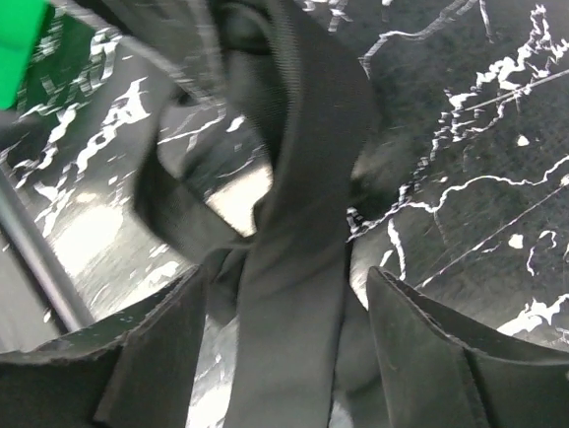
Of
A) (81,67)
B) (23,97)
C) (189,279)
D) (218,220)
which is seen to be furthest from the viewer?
(23,97)

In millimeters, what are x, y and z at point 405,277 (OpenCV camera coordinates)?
(65, 34, 206)

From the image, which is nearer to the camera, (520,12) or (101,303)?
(520,12)

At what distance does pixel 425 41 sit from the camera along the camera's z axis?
19.9 cm

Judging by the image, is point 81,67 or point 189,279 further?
point 81,67

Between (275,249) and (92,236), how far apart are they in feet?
0.592

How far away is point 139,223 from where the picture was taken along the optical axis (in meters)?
0.271

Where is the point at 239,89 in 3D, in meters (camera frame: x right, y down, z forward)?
(-0.015, -0.042, 0.133)

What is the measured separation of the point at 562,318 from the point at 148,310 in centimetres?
18.9

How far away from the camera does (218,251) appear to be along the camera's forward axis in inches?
9.79

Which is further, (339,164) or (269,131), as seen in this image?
(339,164)

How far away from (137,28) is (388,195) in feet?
0.463

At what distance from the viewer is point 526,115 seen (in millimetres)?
183

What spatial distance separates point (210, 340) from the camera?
25.3 centimetres

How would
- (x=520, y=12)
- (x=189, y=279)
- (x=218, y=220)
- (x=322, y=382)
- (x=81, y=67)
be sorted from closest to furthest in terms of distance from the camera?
(x=189, y=279)
(x=520, y=12)
(x=322, y=382)
(x=218, y=220)
(x=81, y=67)

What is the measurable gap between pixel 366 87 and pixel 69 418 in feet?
0.458

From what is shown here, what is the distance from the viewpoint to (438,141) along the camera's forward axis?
7.81 inches

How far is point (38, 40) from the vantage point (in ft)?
0.992

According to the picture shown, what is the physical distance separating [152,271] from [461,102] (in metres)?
0.219

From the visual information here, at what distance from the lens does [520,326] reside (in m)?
0.186

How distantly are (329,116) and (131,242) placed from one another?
19.5 cm

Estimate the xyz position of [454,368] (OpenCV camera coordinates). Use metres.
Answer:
(0.032, 0.029, 0.070)

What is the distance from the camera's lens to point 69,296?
0.985 feet
